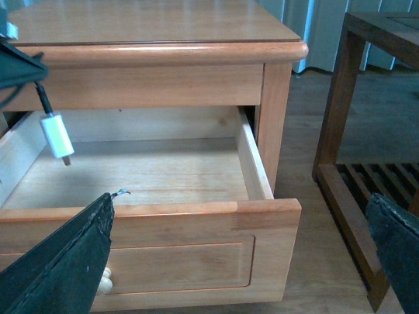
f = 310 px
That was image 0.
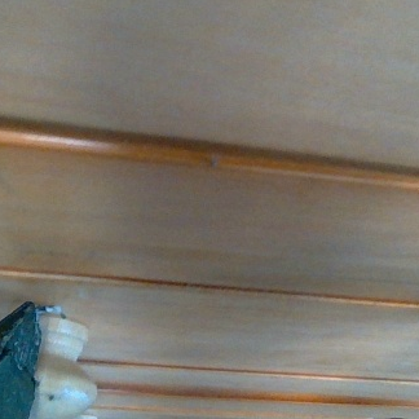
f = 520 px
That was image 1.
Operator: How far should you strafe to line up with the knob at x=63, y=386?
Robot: 1.4 in left.
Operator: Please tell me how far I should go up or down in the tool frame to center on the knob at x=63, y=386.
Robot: About 0.6 in down.
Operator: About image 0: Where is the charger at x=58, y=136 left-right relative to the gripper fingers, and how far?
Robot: Roughly 6.1 in left.
